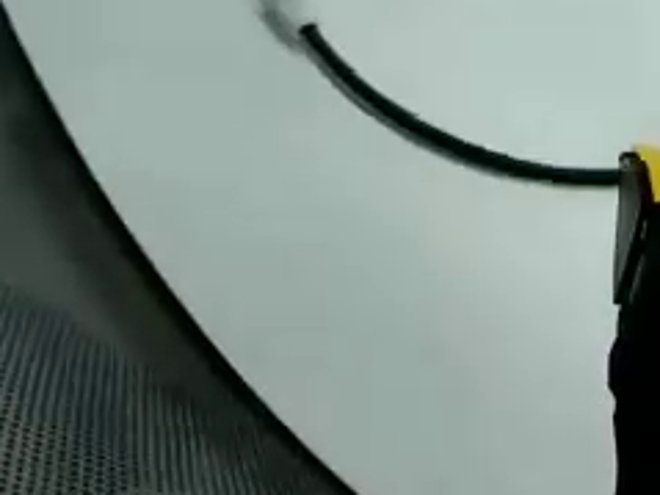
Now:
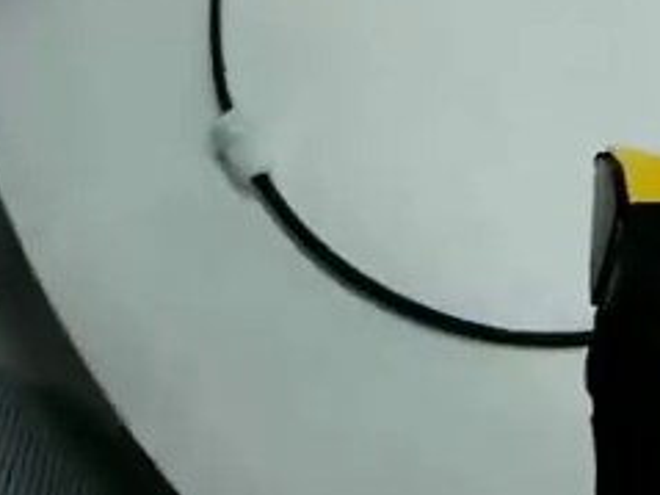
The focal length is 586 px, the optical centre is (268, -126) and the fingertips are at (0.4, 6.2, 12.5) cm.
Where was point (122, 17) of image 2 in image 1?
out of view
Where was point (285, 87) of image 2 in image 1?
out of view
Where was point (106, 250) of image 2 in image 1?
[150, 114]
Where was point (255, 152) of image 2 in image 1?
[303, 5]
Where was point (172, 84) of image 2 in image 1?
out of view
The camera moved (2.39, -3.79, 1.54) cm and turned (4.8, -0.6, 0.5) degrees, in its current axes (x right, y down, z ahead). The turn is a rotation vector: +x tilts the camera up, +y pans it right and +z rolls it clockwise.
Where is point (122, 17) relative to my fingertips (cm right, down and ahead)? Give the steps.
Match in image 1: out of view, so can't triangulate
Estimated depth: about 33.2 cm
Right of the camera: about -8.6 cm
Down from the camera: about 8.5 cm
From the fingertips = (right, down, depth) - fingertips = (-8.6, 8.5, 33.2) - (0.4, 6.2, 12.5) = (-9.0, 2.3, 20.7) cm
Would closing now pinch that exact spot? no
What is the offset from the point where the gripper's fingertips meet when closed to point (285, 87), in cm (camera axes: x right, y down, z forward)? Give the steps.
Match in image 1: out of view, so can't triangulate
Estimated depth: about 26.8 cm
Right of the camera: about 0.8 cm
Down from the camera: about 10.2 cm
From the fingertips = (right, down, depth) - fingertips = (0.8, 10.2, 26.8) - (0.4, 6.2, 12.5) = (0.4, 4.0, 14.3) cm
Would closing now pinch that exact spot? no
